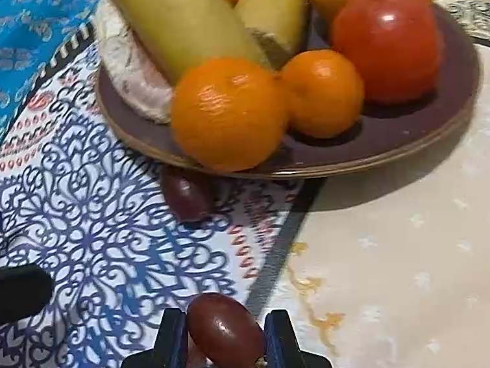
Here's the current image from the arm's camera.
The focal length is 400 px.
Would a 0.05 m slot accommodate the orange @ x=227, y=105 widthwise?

Yes

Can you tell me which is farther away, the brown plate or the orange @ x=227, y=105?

The brown plate

